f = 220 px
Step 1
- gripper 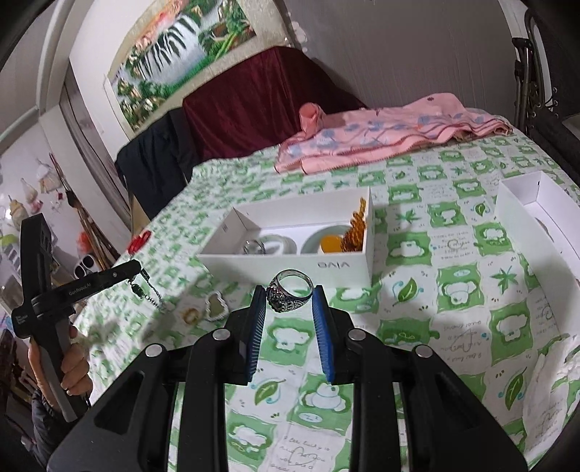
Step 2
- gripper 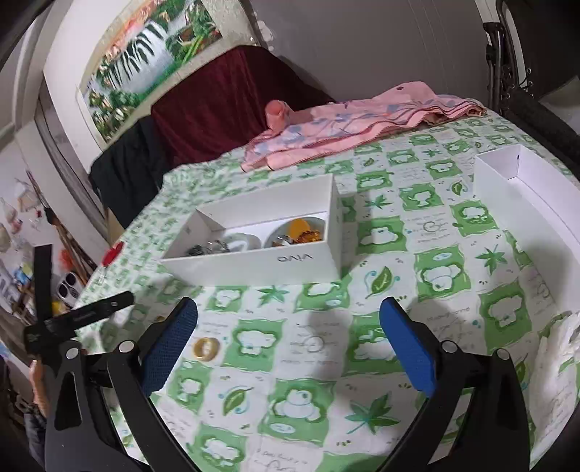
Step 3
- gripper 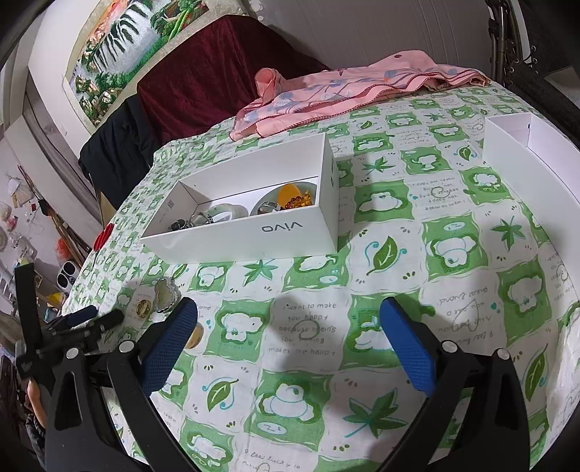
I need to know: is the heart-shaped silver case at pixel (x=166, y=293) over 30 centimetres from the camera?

No.

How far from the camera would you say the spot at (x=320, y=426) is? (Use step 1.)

10.9 centimetres.

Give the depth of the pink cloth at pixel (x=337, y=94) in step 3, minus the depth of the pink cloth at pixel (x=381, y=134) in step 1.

-5.0 centimetres.

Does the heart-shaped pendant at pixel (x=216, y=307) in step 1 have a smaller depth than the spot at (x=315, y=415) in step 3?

No.

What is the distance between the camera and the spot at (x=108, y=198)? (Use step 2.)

84.0 centimetres.

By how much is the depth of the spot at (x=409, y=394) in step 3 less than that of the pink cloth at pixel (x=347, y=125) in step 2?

29.6 centimetres.

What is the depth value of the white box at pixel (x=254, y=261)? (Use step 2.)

17.5 centimetres.

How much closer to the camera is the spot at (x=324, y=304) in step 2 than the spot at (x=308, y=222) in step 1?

11.5 centimetres.

